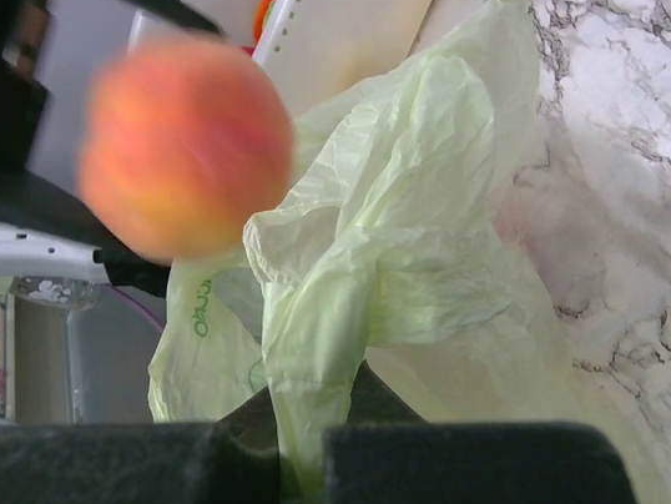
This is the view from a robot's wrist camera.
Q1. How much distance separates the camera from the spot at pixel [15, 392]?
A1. Approximately 1.893 meters

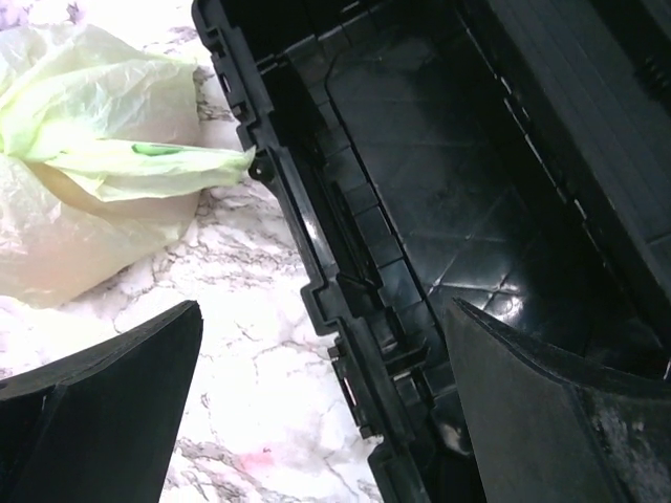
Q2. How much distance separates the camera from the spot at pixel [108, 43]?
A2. Approximately 0.312 meters

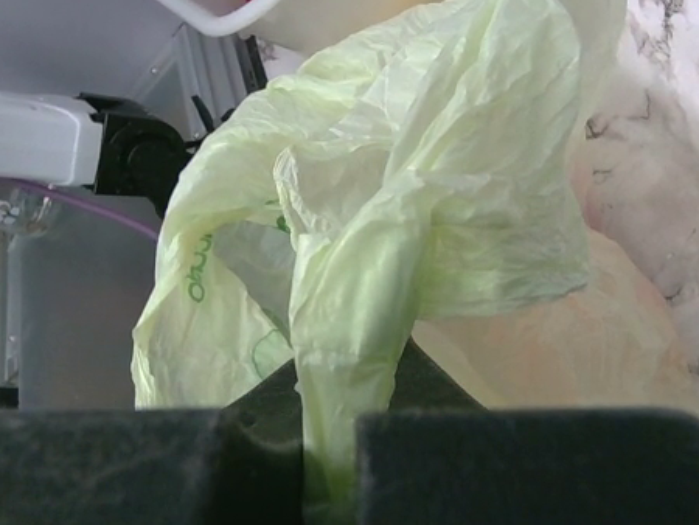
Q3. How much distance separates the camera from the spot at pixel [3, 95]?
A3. Approximately 0.436 meters

